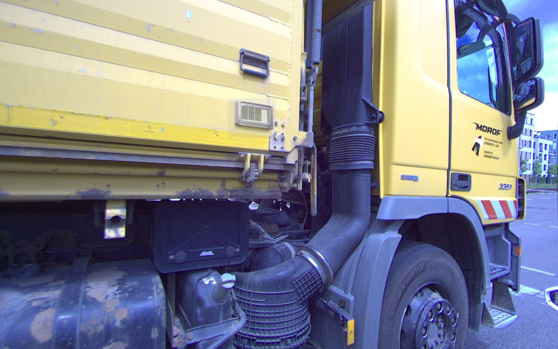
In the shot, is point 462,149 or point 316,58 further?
point 462,149

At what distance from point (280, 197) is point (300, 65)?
1.73 m

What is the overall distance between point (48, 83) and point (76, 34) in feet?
0.72

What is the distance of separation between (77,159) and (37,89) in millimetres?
276

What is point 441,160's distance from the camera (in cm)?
174

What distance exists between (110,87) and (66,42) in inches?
7.7

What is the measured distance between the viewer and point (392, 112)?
1.65 meters

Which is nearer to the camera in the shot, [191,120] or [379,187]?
[191,120]

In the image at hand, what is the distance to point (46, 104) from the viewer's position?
1.04 m

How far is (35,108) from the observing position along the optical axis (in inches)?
40.0

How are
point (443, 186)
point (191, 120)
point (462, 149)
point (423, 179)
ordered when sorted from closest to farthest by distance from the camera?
point (191, 120) < point (423, 179) < point (443, 186) < point (462, 149)

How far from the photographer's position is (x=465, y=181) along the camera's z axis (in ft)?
6.51

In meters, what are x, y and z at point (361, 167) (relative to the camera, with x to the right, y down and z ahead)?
(0.46, -0.05, 1.62)

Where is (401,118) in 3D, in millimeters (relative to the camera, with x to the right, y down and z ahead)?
(612, -284, 1452)

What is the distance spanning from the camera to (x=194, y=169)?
1079 millimetres

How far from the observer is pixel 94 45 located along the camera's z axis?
44.2 inches

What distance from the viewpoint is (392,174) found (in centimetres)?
166

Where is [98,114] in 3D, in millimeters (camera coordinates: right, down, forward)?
(-725, -238, 1134)

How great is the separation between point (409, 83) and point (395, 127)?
0.96 feet

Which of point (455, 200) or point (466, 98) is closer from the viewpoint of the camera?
point (455, 200)

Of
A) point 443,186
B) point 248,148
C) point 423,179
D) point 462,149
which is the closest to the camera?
point 248,148

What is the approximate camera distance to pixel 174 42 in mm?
1020

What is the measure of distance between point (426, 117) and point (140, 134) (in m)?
1.46
